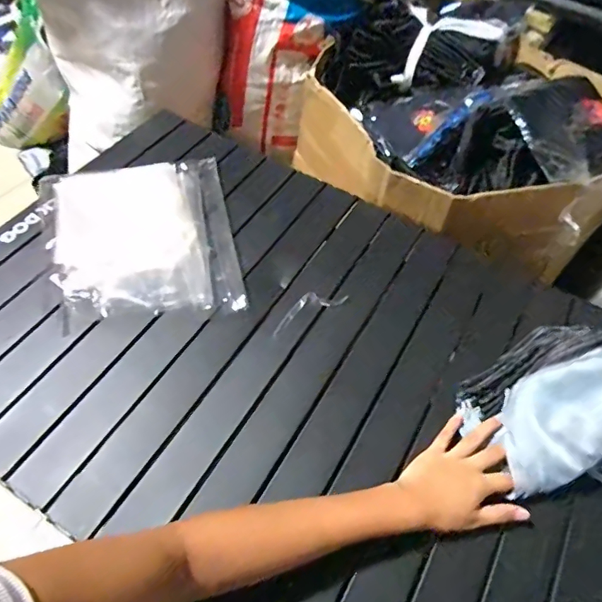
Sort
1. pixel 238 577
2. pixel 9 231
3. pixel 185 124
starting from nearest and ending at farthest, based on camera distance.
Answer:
pixel 238 577 → pixel 9 231 → pixel 185 124

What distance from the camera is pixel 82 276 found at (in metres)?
0.629

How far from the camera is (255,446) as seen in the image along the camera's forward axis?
20.60 inches

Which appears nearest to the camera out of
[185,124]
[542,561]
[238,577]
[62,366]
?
[238,577]

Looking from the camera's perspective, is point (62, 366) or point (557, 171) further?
point (557, 171)

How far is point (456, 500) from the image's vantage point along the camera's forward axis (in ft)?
1.509

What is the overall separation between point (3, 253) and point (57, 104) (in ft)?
2.189

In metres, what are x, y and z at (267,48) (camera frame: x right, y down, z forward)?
(-0.065, -0.486, 0.899)

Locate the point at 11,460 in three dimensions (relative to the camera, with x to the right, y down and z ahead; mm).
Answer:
(-309, 171, 499)

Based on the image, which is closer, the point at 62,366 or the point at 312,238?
the point at 62,366

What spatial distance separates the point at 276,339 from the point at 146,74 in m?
0.602

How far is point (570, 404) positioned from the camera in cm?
49.6

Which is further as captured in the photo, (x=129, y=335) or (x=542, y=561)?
(x=129, y=335)

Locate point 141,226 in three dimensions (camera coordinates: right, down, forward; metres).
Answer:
(-0.237, -0.110, 0.696)

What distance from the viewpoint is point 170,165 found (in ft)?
2.510

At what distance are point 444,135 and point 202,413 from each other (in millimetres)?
591

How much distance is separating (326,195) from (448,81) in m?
0.375

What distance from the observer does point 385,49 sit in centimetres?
92.0

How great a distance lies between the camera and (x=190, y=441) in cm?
51.7

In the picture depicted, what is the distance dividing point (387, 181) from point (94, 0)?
59.7 cm

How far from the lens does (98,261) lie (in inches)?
25.47

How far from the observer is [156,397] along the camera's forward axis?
1.758ft

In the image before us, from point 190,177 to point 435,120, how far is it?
0.449m
